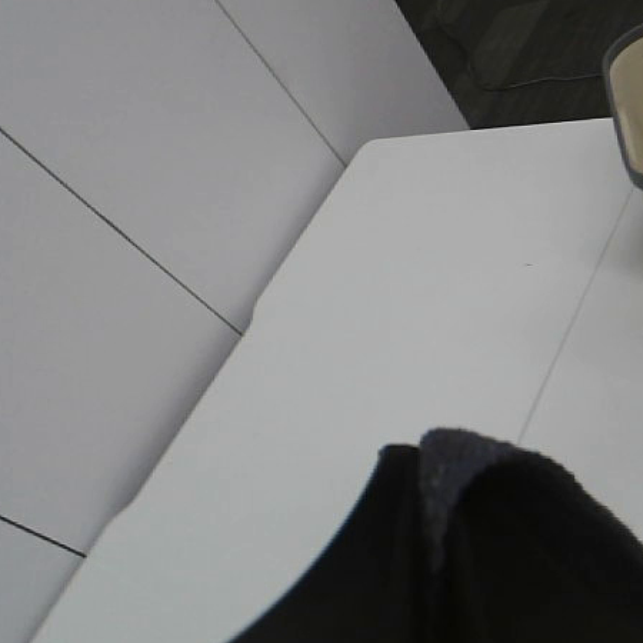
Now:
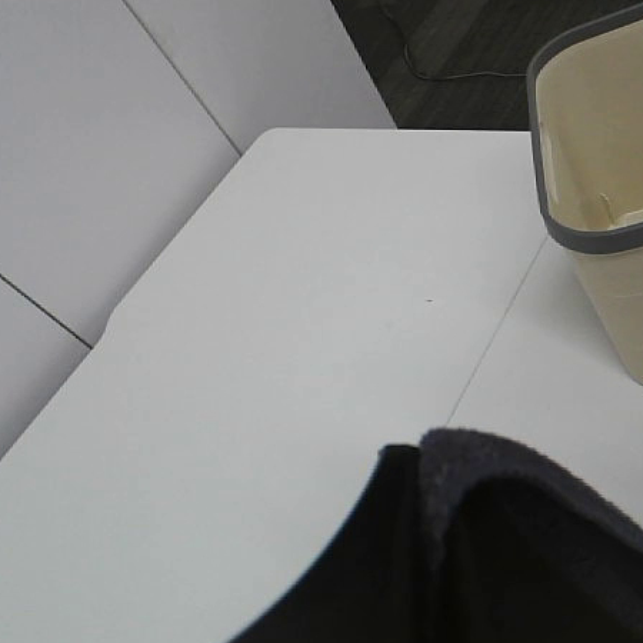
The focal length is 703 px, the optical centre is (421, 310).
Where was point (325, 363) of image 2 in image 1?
[443, 323]
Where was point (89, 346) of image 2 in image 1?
[239, 333]
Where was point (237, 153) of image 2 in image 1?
[342, 164]
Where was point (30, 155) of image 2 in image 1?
[186, 175]
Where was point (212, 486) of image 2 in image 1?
[361, 426]
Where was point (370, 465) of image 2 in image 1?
[493, 396]
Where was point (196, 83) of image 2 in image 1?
[306, 107]
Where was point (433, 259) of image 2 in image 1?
[528, 231]
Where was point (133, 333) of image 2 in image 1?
[274, 318]
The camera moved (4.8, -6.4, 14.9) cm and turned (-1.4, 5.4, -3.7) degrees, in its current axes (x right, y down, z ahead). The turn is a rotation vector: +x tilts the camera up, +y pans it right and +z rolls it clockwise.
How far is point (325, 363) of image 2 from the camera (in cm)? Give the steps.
In image 1: (443, 323)
Lens distortion: small
Corrected for the turn = (443, 323) rotated by (1.4, -5.4, 3.7) degrees = (376, 305)
Parallax in y = 305 - 363 = -58 px
Pixels from centre = 305 - 310 = -5 px
Depth = (focal length × move down - pixels from centre × move ahead) / parallax = (703 × (-6.4) - (-5) × 14.9) / (-58) = (-4499.2 - (-74.5)) / (-58) = -4424.7 / (-58) = 76.3 cm
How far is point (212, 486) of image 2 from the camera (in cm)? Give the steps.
In image 1: (361, 426)
Lens distortion: small
Corrected for the turn = (361, 426) rotated by (1.4, -5.4, 3.7) degrees = (287, 404)
Parallax in y = 404 - 486 = -82 px
Pixels from centre = 404 - 310 = 94 px
Depth = (focal length × move down - pixels from centre × move ahead) / parallax = (703 × (-6.4) - 94 × 14.9) / (-82) = (-4499.2 - 1400.6) / (-82) = -5899.8 / (-82) = 71.9 cm
